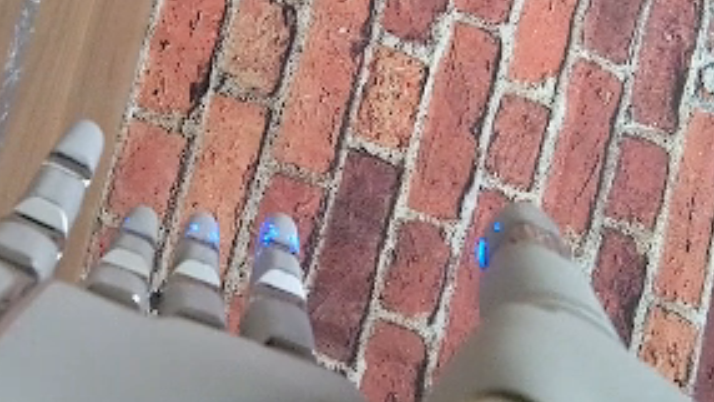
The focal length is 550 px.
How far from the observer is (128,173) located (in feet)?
1.61

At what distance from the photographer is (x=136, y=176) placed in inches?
19.38

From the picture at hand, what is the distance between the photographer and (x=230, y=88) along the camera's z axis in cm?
51.8

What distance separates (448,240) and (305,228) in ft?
0.47

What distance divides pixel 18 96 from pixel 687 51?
0.66m

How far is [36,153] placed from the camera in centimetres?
28.6

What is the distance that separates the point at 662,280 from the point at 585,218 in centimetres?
10.2

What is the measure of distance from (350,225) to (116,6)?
0.933 ft

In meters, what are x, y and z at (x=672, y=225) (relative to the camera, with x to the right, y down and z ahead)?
(0.314, 0.023, 0.646)

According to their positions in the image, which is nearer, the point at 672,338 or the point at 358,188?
the point at 358,188

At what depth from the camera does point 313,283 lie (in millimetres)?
537

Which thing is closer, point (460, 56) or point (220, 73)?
point (220, 73)

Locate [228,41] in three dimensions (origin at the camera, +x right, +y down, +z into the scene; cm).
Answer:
(-12.6, -14.3, 51.7)

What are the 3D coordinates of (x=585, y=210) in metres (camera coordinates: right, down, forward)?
(0.222, 0.008, 0.618)

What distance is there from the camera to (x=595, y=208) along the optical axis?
2.042 feet

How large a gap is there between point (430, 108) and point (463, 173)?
6.8cm

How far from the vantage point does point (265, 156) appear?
0.53m

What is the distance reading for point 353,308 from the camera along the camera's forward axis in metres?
0.55

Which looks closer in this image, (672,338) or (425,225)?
(425,225)

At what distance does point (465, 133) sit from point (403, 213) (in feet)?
0.32

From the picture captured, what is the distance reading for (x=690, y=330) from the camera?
2.131ft
